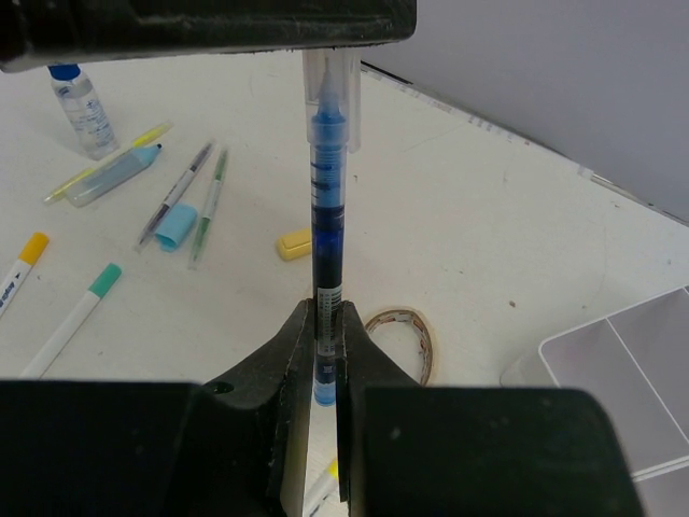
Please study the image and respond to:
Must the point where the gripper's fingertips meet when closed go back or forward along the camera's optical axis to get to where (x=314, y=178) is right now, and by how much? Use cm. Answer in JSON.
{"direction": "back", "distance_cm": 3.1}

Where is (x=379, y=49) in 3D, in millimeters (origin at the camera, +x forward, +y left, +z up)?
(581, -48, 299)

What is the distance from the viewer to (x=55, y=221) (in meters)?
0.388

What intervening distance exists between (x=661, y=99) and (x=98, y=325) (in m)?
0.594

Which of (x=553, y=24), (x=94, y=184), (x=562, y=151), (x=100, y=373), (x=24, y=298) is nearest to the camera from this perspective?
(x=100, y=373)

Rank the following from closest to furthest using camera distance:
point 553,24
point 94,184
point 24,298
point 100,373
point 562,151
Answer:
point 100,373 → point 24,298 → point 94,184 → point 553,24 → point 562,151

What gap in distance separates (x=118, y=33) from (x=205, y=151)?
0.434 metres

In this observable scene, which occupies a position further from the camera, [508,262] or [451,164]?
[451,164]

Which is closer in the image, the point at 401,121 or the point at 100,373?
the point at 100,373

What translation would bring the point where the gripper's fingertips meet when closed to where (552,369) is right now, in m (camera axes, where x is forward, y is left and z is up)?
(0.165, -0.162, -0.062)

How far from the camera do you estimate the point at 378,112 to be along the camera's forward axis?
52.0cm

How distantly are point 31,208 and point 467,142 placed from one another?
18.48 inches

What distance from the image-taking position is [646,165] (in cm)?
50.0

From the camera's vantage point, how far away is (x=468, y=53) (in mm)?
520

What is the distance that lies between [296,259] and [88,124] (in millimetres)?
235

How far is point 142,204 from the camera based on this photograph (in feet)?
1.341

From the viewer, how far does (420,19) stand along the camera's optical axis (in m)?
0.522

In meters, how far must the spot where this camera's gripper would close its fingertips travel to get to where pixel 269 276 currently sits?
0.243

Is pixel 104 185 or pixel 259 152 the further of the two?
pixel 259 152

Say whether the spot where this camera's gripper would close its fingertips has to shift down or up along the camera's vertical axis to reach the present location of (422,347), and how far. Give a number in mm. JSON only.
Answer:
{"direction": "down", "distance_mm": 54}

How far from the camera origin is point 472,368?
360 mm

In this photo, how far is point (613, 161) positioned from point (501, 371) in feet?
1.099

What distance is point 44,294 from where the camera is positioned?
35.0 cm

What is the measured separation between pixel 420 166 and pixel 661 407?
31.7 centimetres

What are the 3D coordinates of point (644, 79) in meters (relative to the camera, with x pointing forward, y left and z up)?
(0.441, -0.317, 0.196)

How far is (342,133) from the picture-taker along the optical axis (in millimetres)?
112

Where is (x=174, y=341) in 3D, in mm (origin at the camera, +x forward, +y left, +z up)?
(342, 139, -63)
